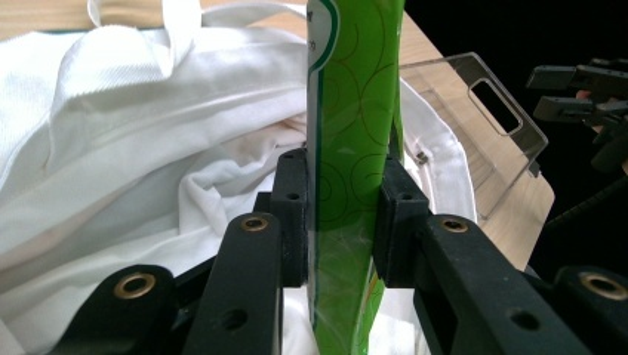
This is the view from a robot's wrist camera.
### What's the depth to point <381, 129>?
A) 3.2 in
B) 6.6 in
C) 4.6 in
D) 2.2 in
A

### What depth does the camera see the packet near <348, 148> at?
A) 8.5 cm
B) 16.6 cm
A

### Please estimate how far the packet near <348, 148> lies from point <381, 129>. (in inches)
0.4 in

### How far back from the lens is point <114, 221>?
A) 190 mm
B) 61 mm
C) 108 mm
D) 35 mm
A

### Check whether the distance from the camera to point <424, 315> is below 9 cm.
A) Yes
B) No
A

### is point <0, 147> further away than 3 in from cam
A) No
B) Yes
B

